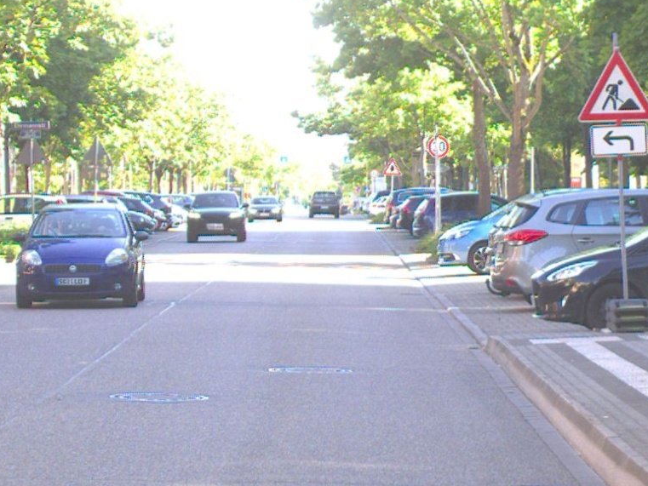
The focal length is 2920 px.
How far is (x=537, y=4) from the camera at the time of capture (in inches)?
2709

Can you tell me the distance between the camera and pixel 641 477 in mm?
16460

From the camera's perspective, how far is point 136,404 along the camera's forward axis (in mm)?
21721

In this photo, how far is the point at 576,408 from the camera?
21442 millimetres

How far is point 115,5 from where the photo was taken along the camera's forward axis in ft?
237

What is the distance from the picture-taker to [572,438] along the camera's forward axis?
777 inches

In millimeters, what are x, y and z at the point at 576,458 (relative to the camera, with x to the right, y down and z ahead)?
(1583, 1342, 18275)

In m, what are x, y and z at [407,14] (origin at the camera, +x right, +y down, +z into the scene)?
(2.09, -5.67, 72.83)

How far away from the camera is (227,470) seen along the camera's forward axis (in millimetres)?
16818

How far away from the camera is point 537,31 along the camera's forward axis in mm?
66374

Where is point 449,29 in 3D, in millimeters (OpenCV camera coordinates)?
(2938, -4969, 68350)

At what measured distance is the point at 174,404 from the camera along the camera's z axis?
21.8 meters
